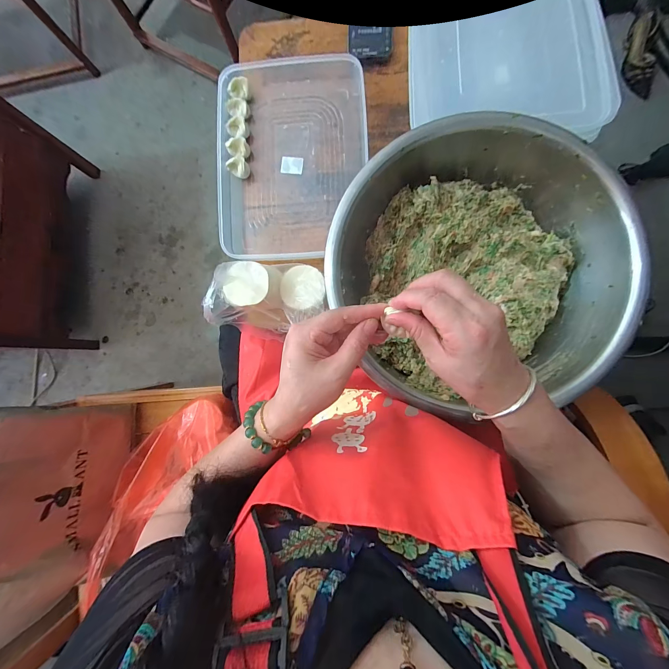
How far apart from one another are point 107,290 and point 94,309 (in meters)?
0.084

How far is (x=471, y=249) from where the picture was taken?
441 mm

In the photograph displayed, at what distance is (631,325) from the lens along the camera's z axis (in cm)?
35.3

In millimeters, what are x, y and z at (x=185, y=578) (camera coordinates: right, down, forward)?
(-86, 141, 170)

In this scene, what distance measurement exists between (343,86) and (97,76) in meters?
1.307

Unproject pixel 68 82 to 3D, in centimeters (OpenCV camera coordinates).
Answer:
(-107.1, -101.2, 117.9)

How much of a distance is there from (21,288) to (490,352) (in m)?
1.229

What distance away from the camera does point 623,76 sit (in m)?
1.081

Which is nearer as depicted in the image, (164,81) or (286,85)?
(286,85)

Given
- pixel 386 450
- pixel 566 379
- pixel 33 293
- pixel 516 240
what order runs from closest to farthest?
1. pixel 386 450
2. pixel 566 379
3. pixel 516 240
4. pixel 33 293

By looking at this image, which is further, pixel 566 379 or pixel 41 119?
pixel 41 119

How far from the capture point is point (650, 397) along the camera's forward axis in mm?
979

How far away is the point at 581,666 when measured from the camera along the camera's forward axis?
147 millimetres

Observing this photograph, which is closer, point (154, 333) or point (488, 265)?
point (488, 265)

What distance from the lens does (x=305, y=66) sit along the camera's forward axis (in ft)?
1.762

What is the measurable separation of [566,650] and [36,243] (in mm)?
1343

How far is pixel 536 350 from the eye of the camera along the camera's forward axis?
1.464 feet

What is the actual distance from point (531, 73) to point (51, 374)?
65.94 inches

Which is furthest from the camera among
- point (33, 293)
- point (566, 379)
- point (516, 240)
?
point (33, 293)

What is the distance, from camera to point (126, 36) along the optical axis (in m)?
1.145

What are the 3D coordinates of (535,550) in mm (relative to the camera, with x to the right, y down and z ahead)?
(137, 147, 200)

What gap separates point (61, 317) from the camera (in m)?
0.996

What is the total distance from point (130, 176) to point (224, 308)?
43.87 inches
